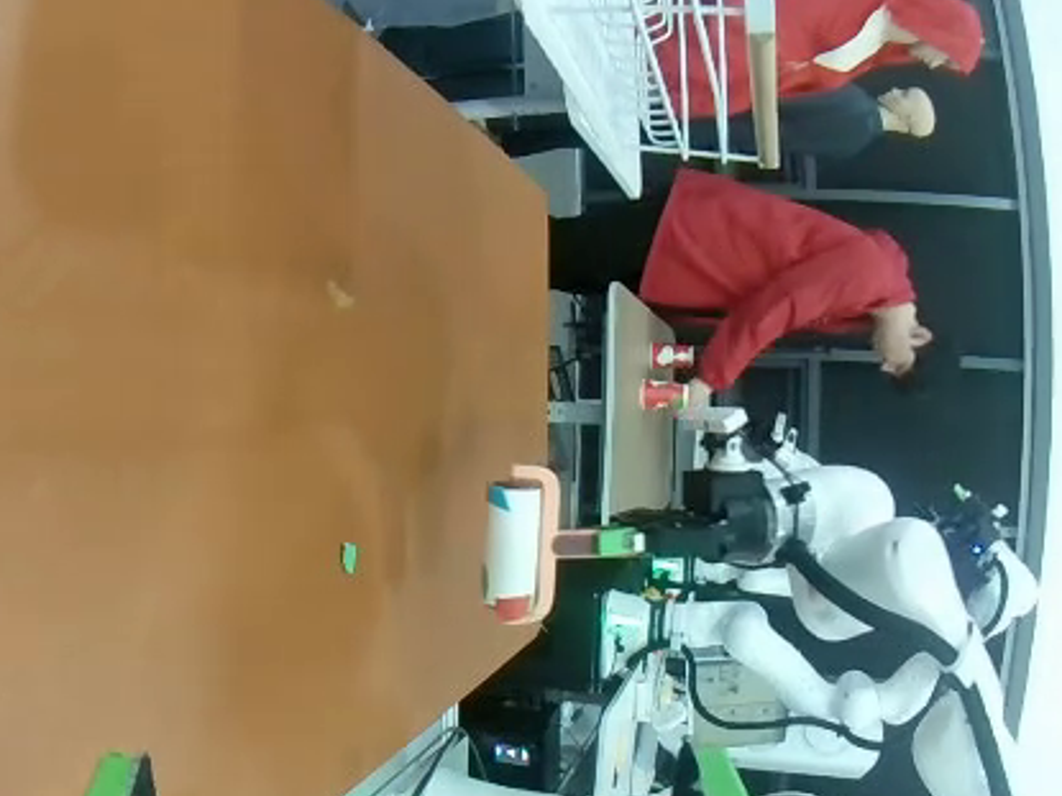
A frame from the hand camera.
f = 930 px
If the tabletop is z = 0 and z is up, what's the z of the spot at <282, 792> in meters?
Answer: 0.000 m
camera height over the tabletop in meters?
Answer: 0.298 m
